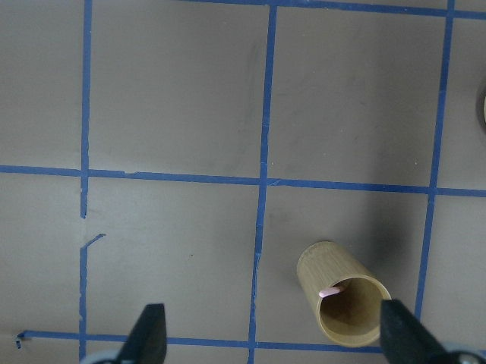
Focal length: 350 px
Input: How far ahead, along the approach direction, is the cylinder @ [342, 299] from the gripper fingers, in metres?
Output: 0.303 metres.
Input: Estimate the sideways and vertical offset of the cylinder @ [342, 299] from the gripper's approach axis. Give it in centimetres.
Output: Right by 11.9 centimetres; down by 13.6 centimetres.
